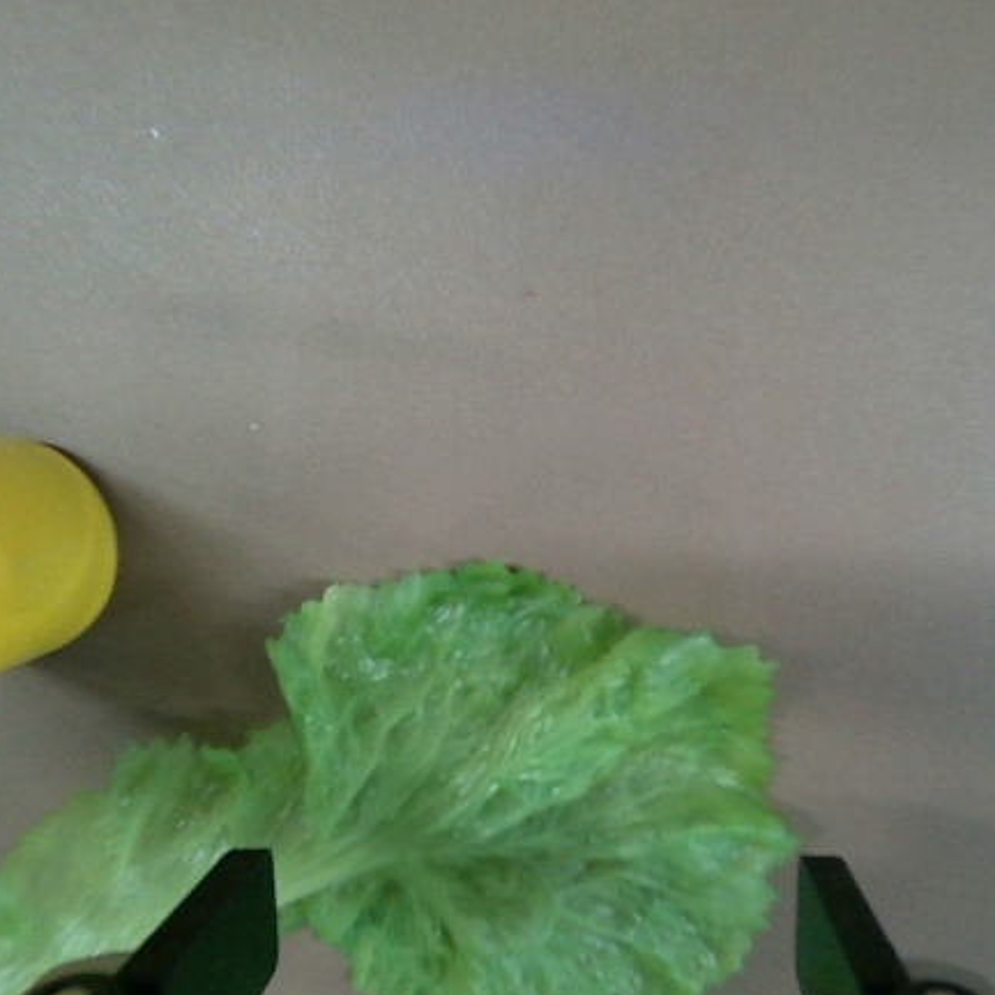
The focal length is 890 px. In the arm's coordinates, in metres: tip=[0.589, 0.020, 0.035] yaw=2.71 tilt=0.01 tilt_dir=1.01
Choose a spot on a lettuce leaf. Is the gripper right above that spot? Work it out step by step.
Lettuce leaf: at (480, 800)
Spot straight below the gripper: (548, 831)
Gap right in the image ≈ -0.014 m
Gap up in the image ≈ 0.008 m
Image right, in the arm's axes = (cos(yaw), sin(yaw)) = (cos(2.71), sin(2.71)) = (-0.908, 0.418)
Image up, in the arm's axes = (-sin(yaw), cos(yaw)) = (-0.418, -0.908)
Move = gap right · image right + gap up · image up = -0.014 · (-0.908, 0.418) + 0.008 · (-0.418, -0.908) = (0.009, -0.013) m
Target = tip + move = (0.589, 0.020) + (0.009, -0.013) = (0.598, 0.007) m
Length of the move = √(0.009² + (-0.013)²) = 0.016 m
Lined up (within 0.02 m)? 0.016 < 0.02, so yes
